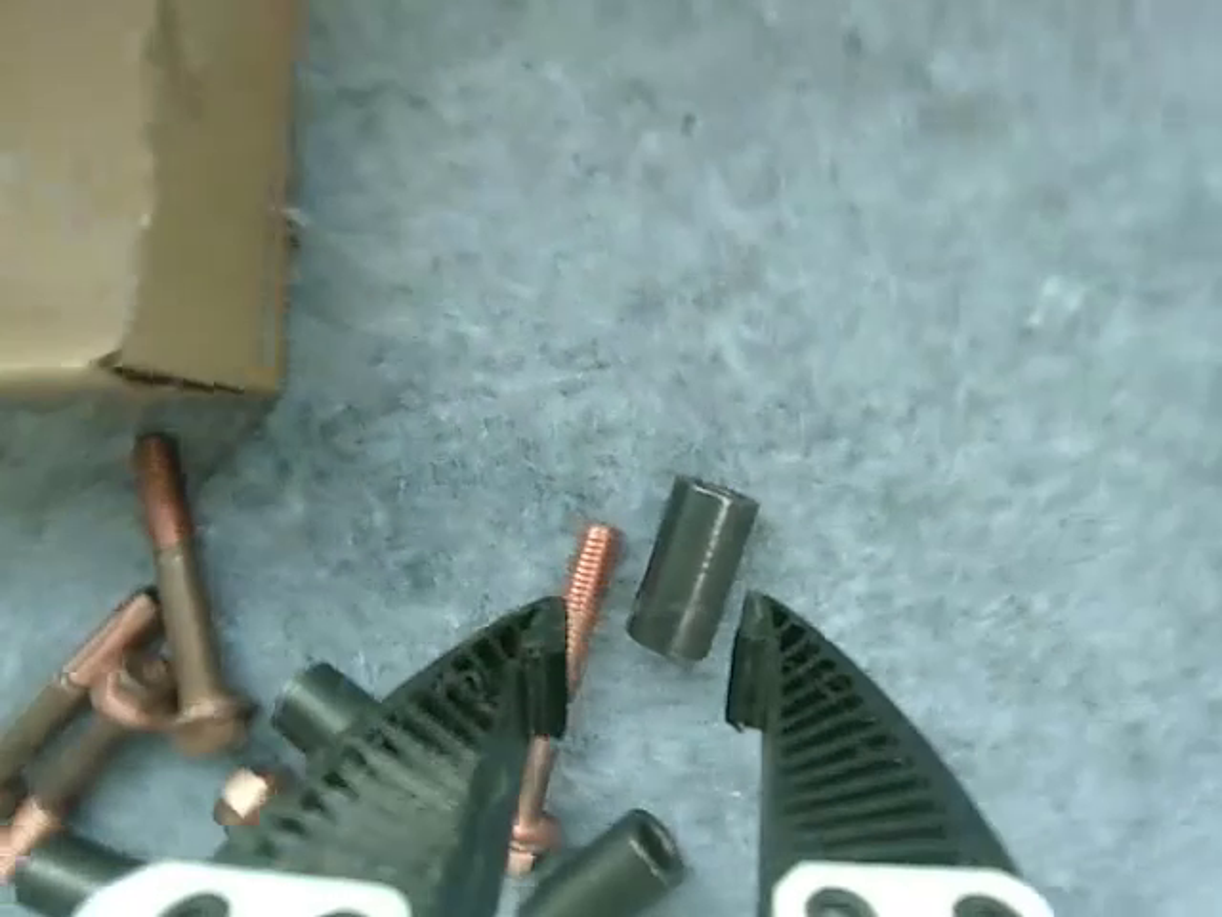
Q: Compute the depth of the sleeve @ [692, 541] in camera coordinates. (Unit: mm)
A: 166
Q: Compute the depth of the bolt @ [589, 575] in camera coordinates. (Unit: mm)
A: 181
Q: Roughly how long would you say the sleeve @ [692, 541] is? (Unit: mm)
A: 34
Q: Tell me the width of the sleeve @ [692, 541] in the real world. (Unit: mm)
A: 17
